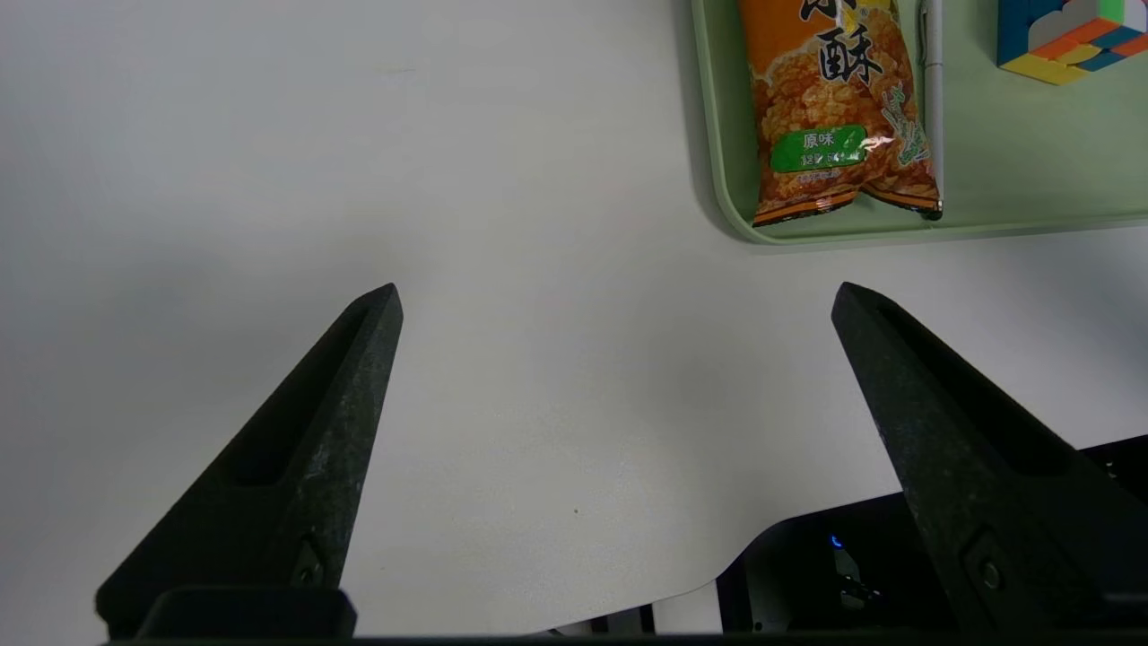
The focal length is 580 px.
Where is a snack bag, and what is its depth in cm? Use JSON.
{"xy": [843, 144], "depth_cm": 27.0}
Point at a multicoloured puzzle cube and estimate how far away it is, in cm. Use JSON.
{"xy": [1062, 37], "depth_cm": 33.0}
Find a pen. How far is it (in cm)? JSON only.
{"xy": [930, 95], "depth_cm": 33.8}
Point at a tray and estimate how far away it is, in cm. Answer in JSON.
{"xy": [1046, 142], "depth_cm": 36.5}
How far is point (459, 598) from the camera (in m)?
0.26
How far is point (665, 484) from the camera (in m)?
0.28
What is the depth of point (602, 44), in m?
0.29
